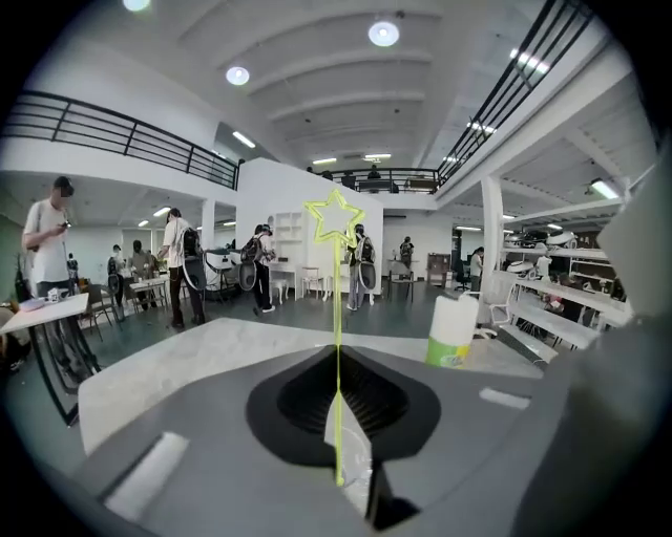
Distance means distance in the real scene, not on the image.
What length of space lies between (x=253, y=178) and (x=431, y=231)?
5827 mm

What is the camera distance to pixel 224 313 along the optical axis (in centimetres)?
226.0

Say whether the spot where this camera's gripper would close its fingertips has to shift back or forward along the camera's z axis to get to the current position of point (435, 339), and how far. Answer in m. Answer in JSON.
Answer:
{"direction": "forward", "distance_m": 0.059}

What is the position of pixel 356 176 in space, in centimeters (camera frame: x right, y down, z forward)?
(69.2, -305.4, 482.6)

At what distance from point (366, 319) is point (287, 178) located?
354.7 centimetres

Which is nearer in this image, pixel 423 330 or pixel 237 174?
pixel 423 330

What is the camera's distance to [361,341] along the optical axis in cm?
50.3

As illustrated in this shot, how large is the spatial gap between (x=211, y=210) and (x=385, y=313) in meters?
4.51

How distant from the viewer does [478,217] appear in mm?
4533

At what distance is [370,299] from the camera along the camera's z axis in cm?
295.1

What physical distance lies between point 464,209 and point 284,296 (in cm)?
594.5

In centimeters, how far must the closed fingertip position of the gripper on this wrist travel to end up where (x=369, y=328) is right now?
214.5

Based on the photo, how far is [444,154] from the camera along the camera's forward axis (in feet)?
15.47

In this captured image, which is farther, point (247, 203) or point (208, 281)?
point (247, 203)

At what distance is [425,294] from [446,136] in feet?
17.62

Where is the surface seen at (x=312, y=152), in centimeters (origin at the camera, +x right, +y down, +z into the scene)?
(-105.7, -526.7, 623.0)

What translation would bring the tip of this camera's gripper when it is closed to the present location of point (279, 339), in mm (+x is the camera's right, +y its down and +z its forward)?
(-201, 193, 395)

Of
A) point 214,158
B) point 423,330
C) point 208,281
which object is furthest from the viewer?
point 214,158

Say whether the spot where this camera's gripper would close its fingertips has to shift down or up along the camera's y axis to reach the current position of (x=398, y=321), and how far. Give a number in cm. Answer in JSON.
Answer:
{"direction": "down", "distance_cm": 76.1}

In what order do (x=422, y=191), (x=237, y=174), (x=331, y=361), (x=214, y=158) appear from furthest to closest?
(x=422, y=191), (x=237, y=174), (x=214, y=158), (x=331, y=361)

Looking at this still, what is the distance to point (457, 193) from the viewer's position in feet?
9.41

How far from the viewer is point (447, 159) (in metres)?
3.38

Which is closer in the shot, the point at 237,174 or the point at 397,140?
the point at 237,174

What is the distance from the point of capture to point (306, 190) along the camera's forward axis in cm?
338.0

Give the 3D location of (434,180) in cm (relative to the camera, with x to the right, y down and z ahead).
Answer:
(307.3, -273.4, 411.8)

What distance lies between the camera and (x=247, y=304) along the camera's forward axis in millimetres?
2731

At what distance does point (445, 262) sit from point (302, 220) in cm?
511.4
